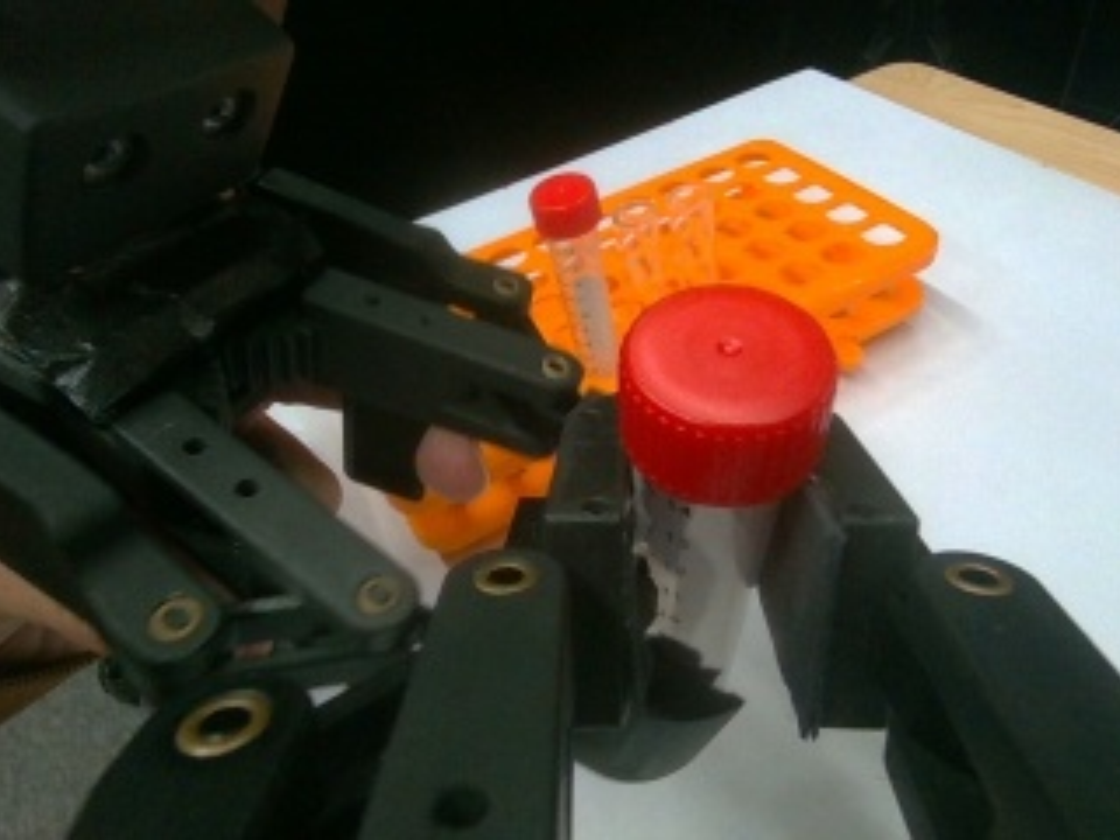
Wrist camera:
In reality, the cap at (565, 197) is 2.1 centimeters wide.
The distance from the camera to the orange rack at (810, 239) is 33.3 centimeters.
Looking through the camera, the cap at (565, 197) is about 22.4 centimeters away.
